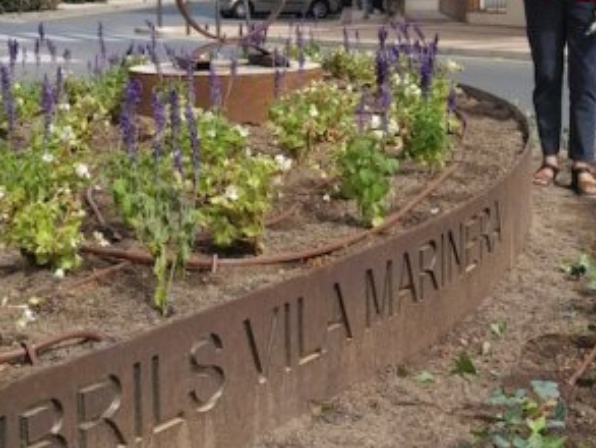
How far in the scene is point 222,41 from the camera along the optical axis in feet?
23.1

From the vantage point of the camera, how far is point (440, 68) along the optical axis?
7582 millimetres

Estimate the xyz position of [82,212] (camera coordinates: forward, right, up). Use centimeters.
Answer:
(425, -71, 4)

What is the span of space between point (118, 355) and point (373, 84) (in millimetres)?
4491

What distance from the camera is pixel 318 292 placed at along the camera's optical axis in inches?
145

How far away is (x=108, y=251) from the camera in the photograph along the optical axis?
415cm

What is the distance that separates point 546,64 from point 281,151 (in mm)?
1403

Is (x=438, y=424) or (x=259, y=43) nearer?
(x=438, y=424)

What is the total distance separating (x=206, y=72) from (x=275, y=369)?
322cm

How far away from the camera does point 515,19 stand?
3108 centimetres

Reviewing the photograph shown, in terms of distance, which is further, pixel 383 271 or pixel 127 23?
pixel 127 23

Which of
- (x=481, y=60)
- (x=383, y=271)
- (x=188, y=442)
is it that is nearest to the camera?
(x=188, y=442)

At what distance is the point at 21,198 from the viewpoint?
168 inches

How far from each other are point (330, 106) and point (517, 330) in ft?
5.81

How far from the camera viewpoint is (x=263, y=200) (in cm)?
423

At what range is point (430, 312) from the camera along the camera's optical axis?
4307 millimetres

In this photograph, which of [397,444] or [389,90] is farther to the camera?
[389,90]

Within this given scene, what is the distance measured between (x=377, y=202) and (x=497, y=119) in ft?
8.97

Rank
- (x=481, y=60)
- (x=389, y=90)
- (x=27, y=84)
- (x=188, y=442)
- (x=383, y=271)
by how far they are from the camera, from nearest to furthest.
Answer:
(x=188, y=442)
(x=383, y=271)
(x=389, y=90)
(x=27, y=84)
(x=481, y=60)

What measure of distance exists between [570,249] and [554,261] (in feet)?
0.73

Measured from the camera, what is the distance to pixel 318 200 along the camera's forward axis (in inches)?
204

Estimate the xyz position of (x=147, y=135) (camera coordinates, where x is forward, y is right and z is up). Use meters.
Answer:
(5.99, -0.70, 0.41)

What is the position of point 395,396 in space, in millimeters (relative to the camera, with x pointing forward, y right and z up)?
(3928, 290, -513)
